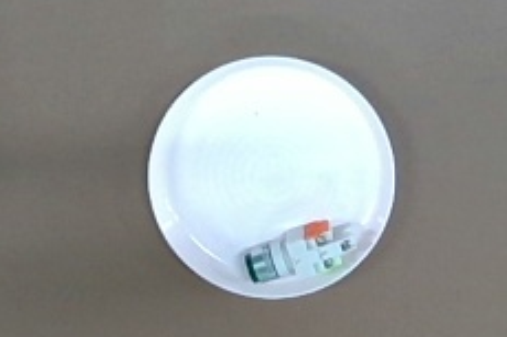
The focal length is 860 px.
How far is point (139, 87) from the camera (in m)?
0.650
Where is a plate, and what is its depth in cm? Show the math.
Position in the image: (267, 150)
Edge pixels: (148, 178), (393, 178)
Apparent span = 393 − 148 = 245 px
True span ≈ 18.4 cm
Depth = focal length × true span ÷ apparent span = 860 × 18.4 ÷ 245 = 64.6 cm
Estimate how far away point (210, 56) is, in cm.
64.5
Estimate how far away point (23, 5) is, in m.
0.644
